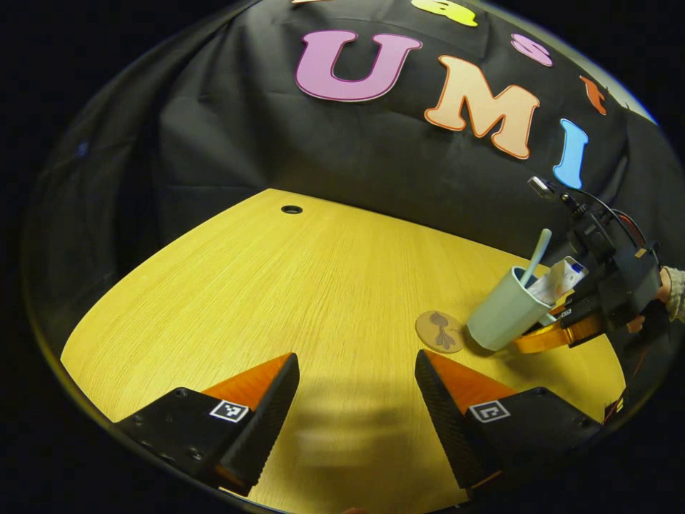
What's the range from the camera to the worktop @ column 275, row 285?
It's 313 millimetres away.
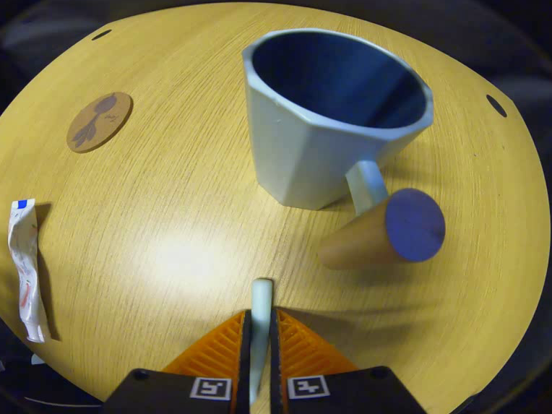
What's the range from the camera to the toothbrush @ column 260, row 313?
It's 118 millimetres away.
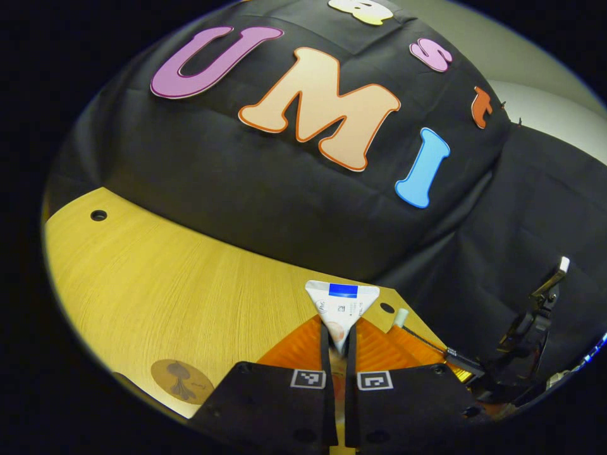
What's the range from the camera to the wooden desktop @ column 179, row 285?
It's 314 millimetres away.
